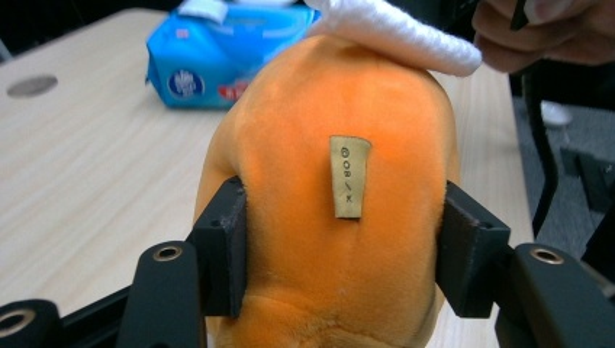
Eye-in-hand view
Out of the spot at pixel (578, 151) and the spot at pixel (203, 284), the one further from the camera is the spot at pixel (578, 151).
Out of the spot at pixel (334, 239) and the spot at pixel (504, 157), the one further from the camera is the spot at pixel (504, 157).
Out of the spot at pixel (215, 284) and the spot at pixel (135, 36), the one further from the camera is the spot at pixel (135, 36).
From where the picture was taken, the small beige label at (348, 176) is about 8 centimeters away.
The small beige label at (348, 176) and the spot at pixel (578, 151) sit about 158 centimeters from each other.
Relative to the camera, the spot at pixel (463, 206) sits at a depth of 8 centimeters.
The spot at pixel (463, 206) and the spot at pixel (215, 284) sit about 6 centimeters from each other.
